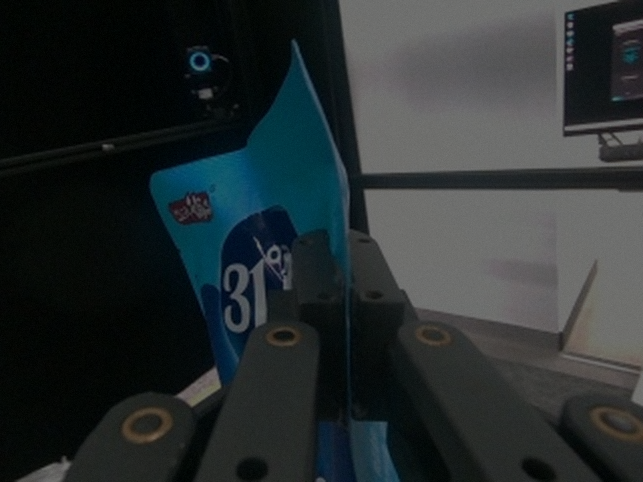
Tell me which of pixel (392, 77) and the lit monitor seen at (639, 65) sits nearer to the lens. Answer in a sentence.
Of the two, pixel (392, 77) and the lit monitor seen at (639, 65), the one nearest the camera is the lit monitor seen at (639, 65).
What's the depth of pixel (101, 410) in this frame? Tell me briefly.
Looking through the camera, pixel (101, 410) is about 4.3 feet away.
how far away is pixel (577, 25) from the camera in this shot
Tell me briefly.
Along the camera's viewing axis, pixel (577, 25) is 4.4 feet out.
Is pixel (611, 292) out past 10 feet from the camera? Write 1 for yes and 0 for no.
0
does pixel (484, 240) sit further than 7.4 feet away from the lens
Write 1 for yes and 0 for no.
0
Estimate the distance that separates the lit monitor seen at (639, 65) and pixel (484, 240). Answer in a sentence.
distance from the lit monitor seen at (639, 65) to pixel (484, 240) is roughly 2.3 feet
